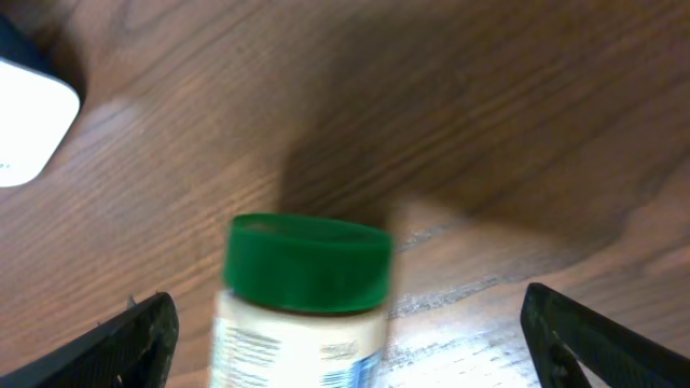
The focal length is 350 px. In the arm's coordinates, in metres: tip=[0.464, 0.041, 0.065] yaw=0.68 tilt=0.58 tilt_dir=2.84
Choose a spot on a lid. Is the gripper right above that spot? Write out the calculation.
Lid: at (307, 263)
Where the gripper would land: (365, 299)
Offset right in the image ~ -0.016 m
Offset up in the image ~ 0.013 m
Image right, in the arm's axes = (cos(yaw), sin(yaw)) = (cos(0.68), sin(0.68)) = (0.778, 0.629)
Image up, in the arm's axes = (-sin(yaw), cos(yaw)) = (-0.629, 0.778)
Move = offset right * image right + offset up * image up = -0.016 * (0.778, 0.629) + 0.013 * (-0.629, 0.778) = (-0.021, 0.000) m
New position = tip + move = (0.464, 0.041) + (-0.021, 0.000) = (0.443, 0.041) m
Length of the move = sqrt((-0.021)**2 + 0.000**2) = 0.021 m
Lined up (within 0.02 m)? 0.021 >= 0.02, so no
